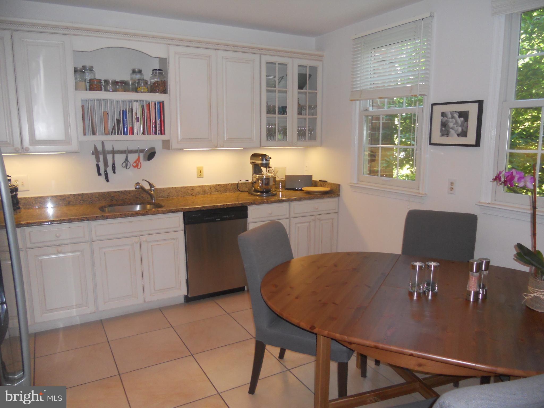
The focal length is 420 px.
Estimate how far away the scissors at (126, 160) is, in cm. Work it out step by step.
Edges: (128, 147), (122, 167)
Physical size parallel to the image plane ~ 19.6 cm
Size in pixels = sqrt((128 - 122)**2 + (167 - 147)**2) = 21 px
Depth = focal length * physical size / size in pixels = 420 * 19.6 / 21 = 392.0 cm
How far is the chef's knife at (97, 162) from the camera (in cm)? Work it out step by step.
Edges: (95, 145), (98, 176)
Physical size parallel to the image plane ~ 27.9 cm
Size in pixels = sqrt((98 - 95)**2 + (176 - 145)**2) = 31 px
Depth = focal length * physical size / size in pixels = 420 * 27.9 / 31 = 378.0 cm
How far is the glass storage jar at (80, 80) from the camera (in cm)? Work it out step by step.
Edges: (79, 67), (80, 90)
Physical size parallel to the image plane ~ 19.0 cm
Size in pixels = sqrt((80 - 79)**2 + (90 - 67)**2) = 23 px
Depth = focal length * physical size / size in pixels = 420 * 19.0 / 23 = 347.0 cm
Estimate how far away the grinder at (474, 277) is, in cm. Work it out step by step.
Edges: (476, 259), (471, 301)
Physical size parallel to the image plane ~ 20.8 cm
Size in pixels = sqrt((476 - 471)**2 + (301 - 259)**2) = 42 px
Depth = focal length * physical size / size in pixels = 420 * 20.8 / 42 = 208.0 cm
